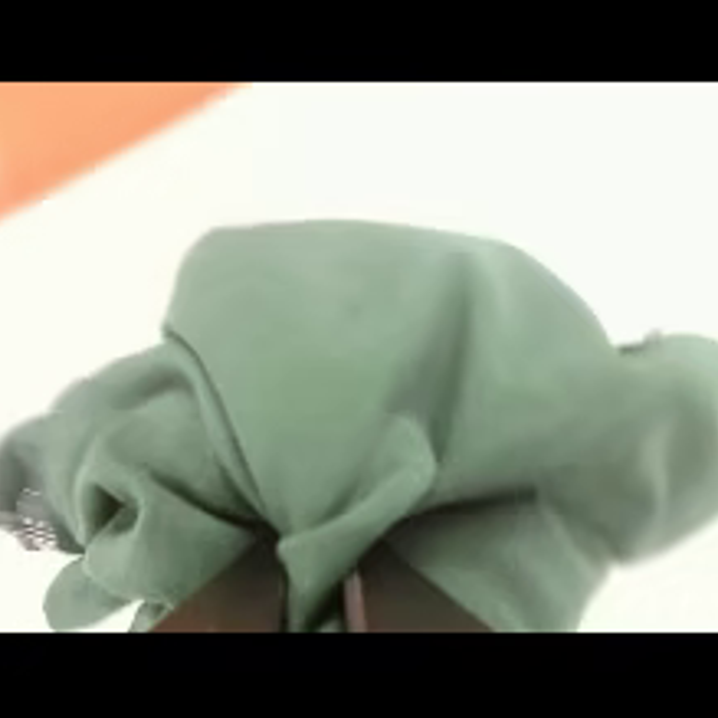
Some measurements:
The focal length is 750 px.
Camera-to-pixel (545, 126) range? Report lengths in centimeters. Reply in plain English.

Pixel (545, 126) appears at a camera distance of 35.9 centimeters.

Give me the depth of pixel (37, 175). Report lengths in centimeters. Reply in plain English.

Looking through the camera, pixel (37, 175) is about 38.6 centimeters away.

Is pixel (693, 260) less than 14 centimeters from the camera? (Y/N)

N.

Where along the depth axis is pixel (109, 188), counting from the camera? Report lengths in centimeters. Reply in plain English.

Relative to the camera, pixel (109, 188) sits at a depth of 38.5 centimeters.

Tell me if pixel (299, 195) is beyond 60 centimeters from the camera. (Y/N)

N.

